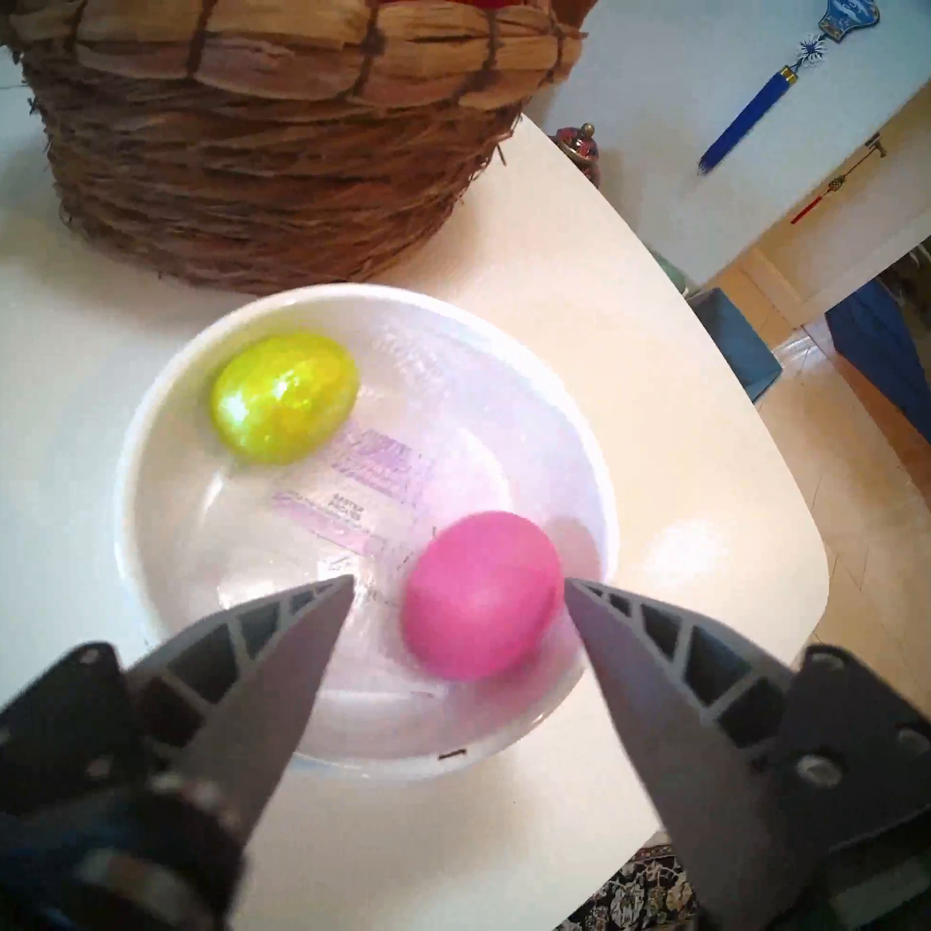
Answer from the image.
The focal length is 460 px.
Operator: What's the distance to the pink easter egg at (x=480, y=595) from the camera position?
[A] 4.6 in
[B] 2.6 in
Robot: A
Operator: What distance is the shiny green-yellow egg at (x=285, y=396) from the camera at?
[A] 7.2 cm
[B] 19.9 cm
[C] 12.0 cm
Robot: C
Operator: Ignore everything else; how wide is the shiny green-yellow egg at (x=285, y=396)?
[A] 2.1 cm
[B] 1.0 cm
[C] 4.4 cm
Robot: C
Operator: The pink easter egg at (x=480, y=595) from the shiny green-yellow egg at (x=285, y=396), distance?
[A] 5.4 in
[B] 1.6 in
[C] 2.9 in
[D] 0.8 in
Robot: C
